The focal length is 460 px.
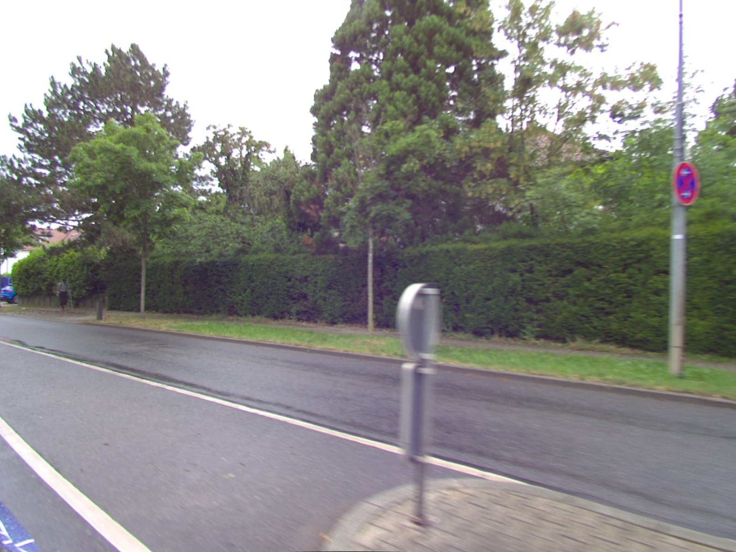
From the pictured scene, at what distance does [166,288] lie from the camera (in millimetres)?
19040

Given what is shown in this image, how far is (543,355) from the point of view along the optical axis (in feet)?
27.8

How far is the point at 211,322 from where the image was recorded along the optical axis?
650 inches

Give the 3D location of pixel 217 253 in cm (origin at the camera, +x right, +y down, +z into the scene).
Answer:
(-611, -87, 1836)

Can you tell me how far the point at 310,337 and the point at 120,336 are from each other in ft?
21.0

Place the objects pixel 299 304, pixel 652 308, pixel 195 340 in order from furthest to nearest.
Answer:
1. pixel 299 304
2. pixel 195 340
3. pixel 652 308

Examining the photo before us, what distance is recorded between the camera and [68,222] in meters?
20.3

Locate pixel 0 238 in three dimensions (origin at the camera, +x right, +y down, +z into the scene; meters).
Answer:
(-21.82, -2.20, 26.41)

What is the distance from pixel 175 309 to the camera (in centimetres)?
1904

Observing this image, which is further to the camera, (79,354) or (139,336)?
(139,336)

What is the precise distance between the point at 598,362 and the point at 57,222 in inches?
819

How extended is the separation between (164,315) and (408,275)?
12.5 m

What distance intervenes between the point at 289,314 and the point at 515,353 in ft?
27.8

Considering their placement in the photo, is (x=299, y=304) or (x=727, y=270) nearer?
(x=727, y=270)

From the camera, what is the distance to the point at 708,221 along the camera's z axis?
8731mm

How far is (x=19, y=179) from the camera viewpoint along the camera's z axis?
20.5m

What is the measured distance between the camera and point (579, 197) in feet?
33.2

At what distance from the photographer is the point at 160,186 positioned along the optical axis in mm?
14239

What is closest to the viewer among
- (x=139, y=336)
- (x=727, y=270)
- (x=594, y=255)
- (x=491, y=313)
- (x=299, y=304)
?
(x=727, y=270)

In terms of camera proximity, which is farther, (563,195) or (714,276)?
(563,195)

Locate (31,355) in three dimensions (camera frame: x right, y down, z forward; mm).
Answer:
(-7023, 1623, 9326)

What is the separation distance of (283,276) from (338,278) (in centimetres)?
233

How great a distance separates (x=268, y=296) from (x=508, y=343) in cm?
839
